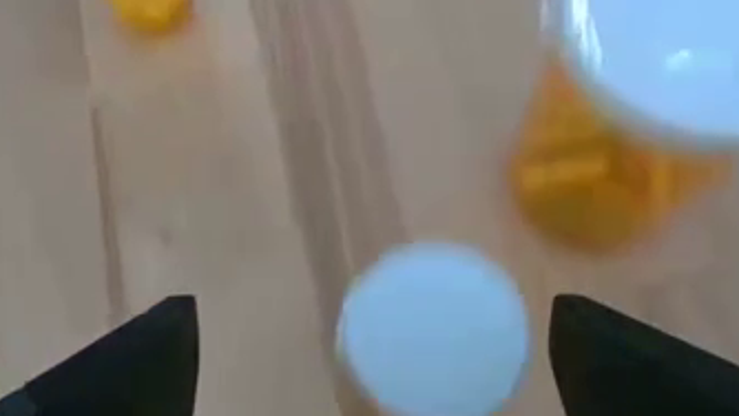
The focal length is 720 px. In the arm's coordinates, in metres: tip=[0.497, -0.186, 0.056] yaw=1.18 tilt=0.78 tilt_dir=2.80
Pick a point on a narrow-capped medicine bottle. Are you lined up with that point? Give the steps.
Narrow-capped medicine bottle: at (434, 333)
Going straight down, the gripper lands at: (379, 330)
Error right in the picture ~ 0.007 m
Error up in the picture ~ -0.002 m
Picture right, in the arm's axes = (cos(yaw), sin(yaw)) = (cos(1.18), sin(1.18)) = (0.381, 0.925)
Picture up, in the arm's axes = (-sin(yaw), cos(yaw)) = (-0.925, 0.381)
Move = error right * picture right + error up * picture up = 0.007 * (0.381, 0.925) + (-0.002) * (-0.925, 0.381) = (0.005, 0.006) m
Goal = tip + move = (0.497, -0.186) + (0.005, 0.006) = (0.502, -0.180) m
Distance to move = sqrt(0.005**2 + 0.006**2) = 0.008 m
Lined up (within 0.02 m)? 0.008 < 0.02, so yes
